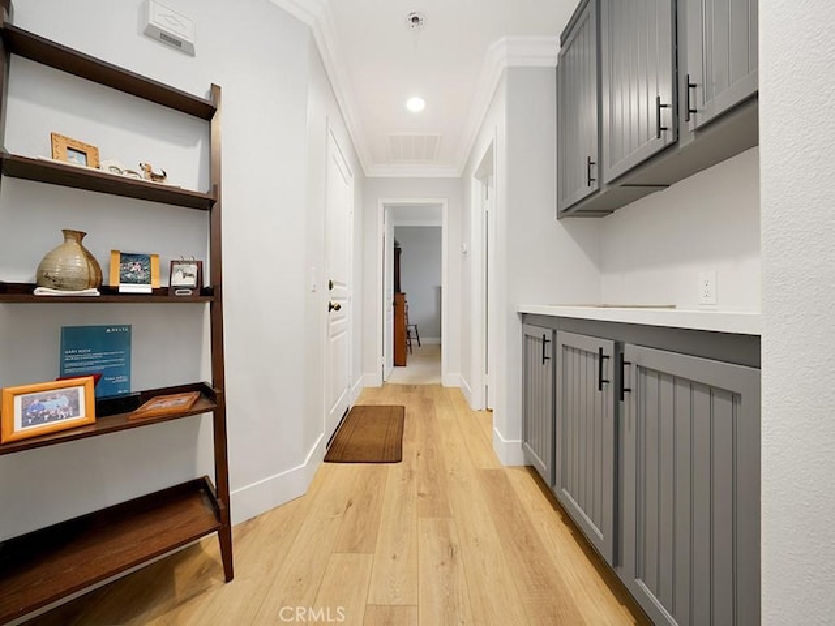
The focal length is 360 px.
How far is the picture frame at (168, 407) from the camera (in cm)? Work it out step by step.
Edge pixels: (132, 411), (196, 401)
Physical size ≈ 21.5 cm
Apparent size = √((196 − 132)² + (411 − 401)²) = 65 px
Distance = focal length × physical size / apparent size = 360 × 21.5 / 65 = 119.1 cm
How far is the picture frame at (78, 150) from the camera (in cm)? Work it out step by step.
Edge pixels: (50, 145), (99, 158)
Physical size ≈ 15.9 cm
Apparent size = √((99 − 50)² + (158 − 145)²) = 51 px
Distance = focal length × physical size / apparent size = 360 × 15.9 / 51 = 112.2 cm
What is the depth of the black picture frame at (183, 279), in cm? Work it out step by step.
Edge pixels: (185, 259), (185, 296)
Physical size ≈ 13.4 cm
Apparent size = 296 − 259 = 37 px
Distance = focal length × physical size / apparent size = 360 × 13.4 / 37 = 130.4 cm
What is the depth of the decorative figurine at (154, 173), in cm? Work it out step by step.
Edge pixels: (139, 165), (167, 177)
Physical size ≈ 10.6 cm
Apparent size = √((167 − 139)² + (177 − 165)²) = 30 px
Distance = focal length × physical size / apparent size = 360 × 10.6 / 30 = 127.2 cm
